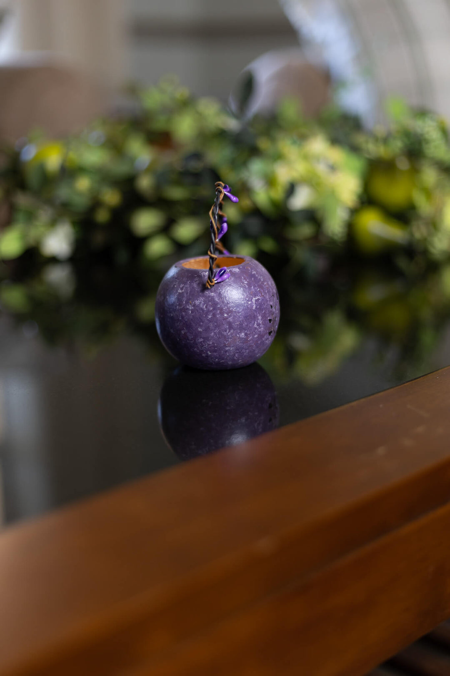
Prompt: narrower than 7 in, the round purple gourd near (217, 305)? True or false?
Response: True

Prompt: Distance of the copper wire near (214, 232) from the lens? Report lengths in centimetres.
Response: 66.8

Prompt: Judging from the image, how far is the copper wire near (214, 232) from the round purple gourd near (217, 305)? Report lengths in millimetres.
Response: 63

